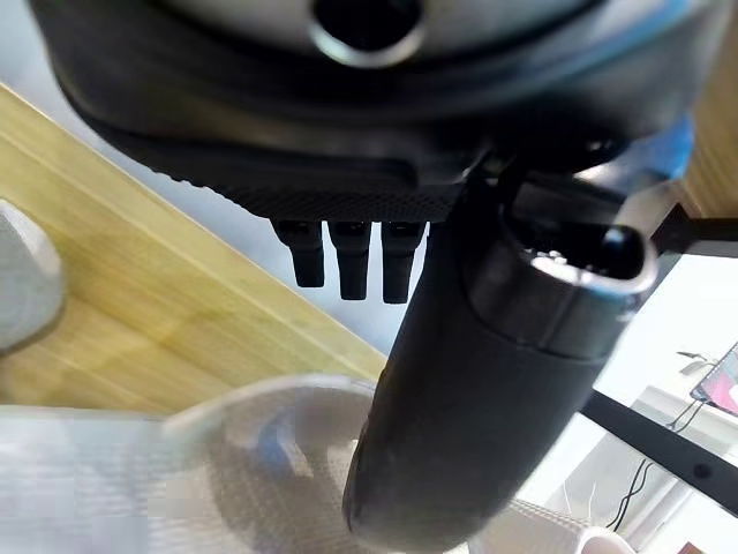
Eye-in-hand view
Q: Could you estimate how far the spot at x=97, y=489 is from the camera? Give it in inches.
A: 5.8 in
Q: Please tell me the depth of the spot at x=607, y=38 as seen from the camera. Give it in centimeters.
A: 3.8 cm
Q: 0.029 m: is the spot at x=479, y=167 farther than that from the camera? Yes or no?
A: yes
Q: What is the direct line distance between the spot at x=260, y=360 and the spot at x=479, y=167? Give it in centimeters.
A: 22.4 cm
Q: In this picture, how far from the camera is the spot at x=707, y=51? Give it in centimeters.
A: 4.1 cm
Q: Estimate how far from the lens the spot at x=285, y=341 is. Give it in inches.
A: 9.9 in
